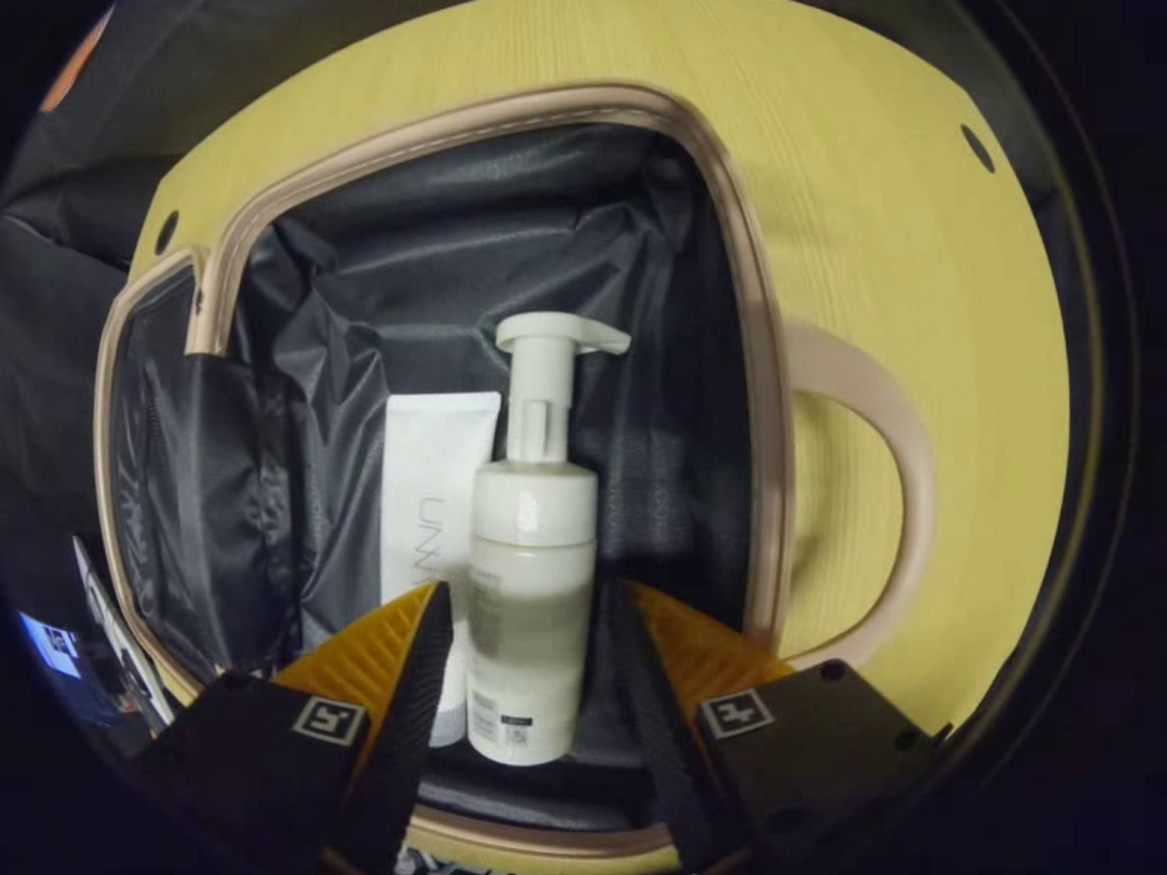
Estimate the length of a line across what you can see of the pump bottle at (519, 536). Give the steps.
Real size ≈ 3.7 cm
Edges: (469, 530), (596, 547)
Size in pixels = √((596 − 469)² + (547 − 530)²) = 128 px
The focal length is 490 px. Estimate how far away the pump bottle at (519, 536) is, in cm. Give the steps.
Distance from the camera = focal length × real size ÷ size in pixels = 490 × 3.7 ÷ 128 = 14.2 cm
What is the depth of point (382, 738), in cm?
6.7
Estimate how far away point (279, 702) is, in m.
0.065
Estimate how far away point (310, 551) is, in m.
0.220
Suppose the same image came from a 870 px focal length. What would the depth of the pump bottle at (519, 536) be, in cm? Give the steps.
Distance from the camera = focal length × real size ÷ size in pixels = 870 × 3.7 ÷ 128 = 25.1 cm
